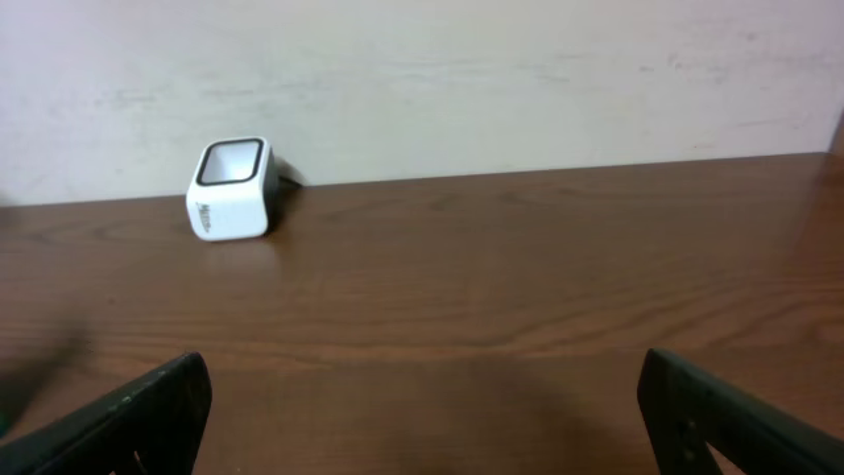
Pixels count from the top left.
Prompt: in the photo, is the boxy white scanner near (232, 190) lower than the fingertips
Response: No.

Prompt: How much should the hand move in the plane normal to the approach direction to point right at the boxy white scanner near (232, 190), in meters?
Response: The gripper should go 0.212 meters to the left and 0.083 meters down.

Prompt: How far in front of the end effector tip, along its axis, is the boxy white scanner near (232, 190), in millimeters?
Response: 386 millimeters.

